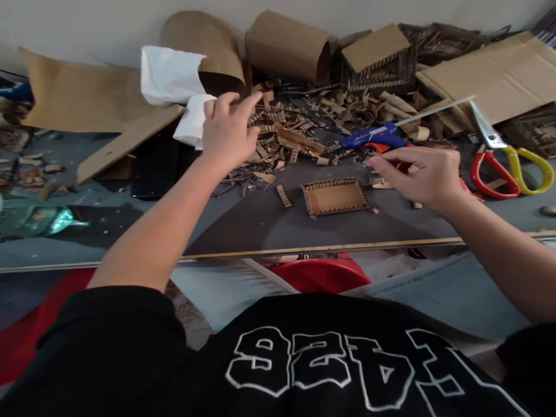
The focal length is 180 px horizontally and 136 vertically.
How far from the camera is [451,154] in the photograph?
176 millimetres

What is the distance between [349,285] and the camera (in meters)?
0.50

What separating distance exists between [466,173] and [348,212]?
0.23m

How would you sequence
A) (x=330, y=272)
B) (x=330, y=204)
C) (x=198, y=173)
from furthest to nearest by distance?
1. (x=330, y=272)
2. (x=330, y=204)
3. (x=198, y=173)

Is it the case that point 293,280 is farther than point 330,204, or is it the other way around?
point 293,280

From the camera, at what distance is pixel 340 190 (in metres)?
0.30

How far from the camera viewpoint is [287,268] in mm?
515

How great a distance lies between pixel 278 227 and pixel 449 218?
23.6cm

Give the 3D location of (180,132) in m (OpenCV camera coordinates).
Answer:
(-0.185, -0.193, 0.367)

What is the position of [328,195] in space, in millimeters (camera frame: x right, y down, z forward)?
(89, -31, 305)

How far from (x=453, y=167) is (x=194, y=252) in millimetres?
471

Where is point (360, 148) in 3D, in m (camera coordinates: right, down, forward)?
(0.157, -0.151, 0.329)

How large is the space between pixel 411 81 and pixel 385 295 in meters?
0.56

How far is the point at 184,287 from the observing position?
421 millimetres

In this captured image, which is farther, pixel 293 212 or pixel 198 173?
pixel 293 212

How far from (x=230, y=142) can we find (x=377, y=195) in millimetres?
260

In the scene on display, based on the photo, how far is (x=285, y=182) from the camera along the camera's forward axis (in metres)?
0.33

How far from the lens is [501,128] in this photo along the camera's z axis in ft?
0.98

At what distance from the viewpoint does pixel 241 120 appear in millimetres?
261

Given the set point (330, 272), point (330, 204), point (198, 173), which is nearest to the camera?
point (198, 173)

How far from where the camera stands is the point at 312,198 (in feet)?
1.01

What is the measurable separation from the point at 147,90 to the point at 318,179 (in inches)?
15.50

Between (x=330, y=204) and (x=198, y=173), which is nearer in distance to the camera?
(x=198, y=173)
